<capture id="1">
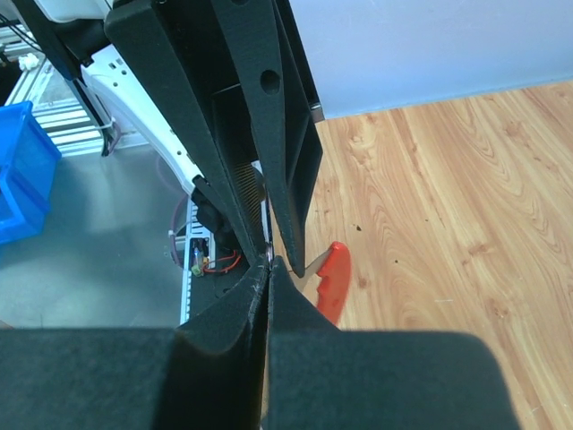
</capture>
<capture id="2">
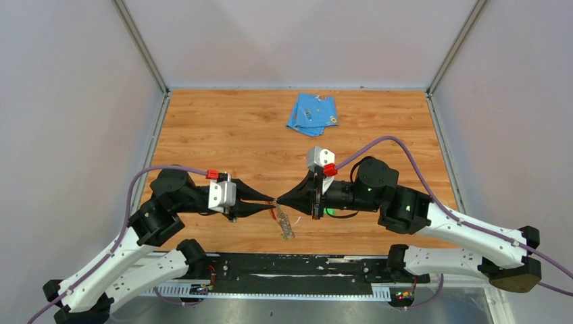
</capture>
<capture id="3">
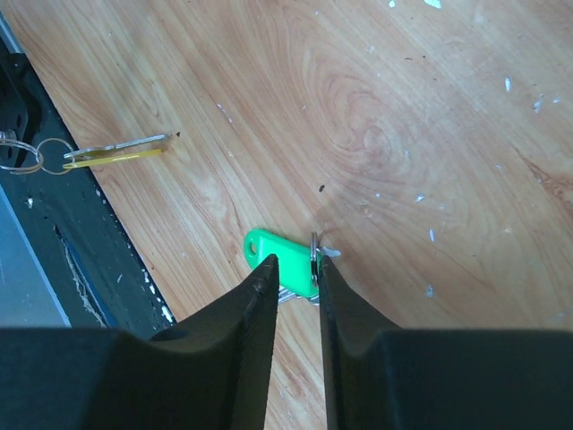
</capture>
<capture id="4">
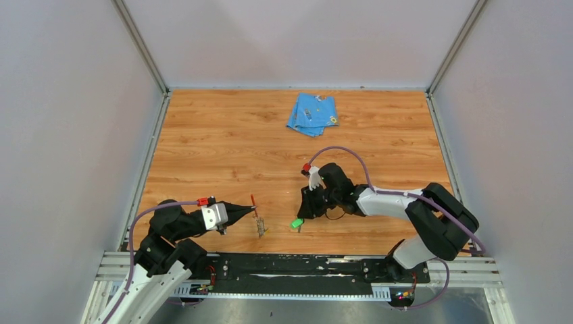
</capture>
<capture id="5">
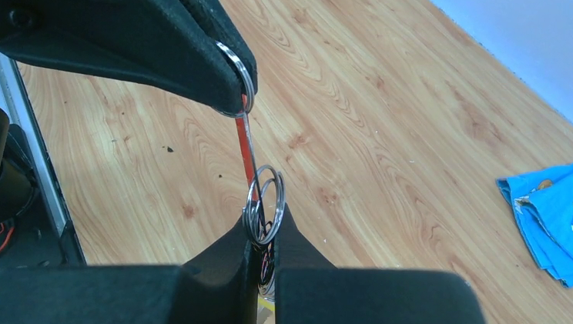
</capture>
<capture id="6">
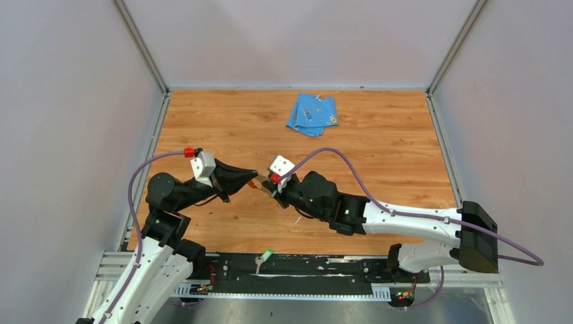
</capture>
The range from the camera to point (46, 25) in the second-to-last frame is 9.8 cm.
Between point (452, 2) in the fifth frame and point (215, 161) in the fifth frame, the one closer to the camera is point (215, 161) in the fifth frame.
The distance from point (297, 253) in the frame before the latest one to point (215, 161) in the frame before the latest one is 34.8 cm.
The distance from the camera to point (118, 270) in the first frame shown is 57.7 cm.
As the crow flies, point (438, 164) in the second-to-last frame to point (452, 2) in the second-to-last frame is 38.2 cm.
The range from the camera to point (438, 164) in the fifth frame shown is 46.5 cm.
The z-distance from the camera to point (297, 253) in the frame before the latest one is 8.6 cm.
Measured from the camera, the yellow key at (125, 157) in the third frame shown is 22.1 cm away.
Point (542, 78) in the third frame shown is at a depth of 10.7 cm.
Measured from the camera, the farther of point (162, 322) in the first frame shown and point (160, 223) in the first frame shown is point (160, 223) in the first frame shown.
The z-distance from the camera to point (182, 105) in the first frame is 15.3 cm.
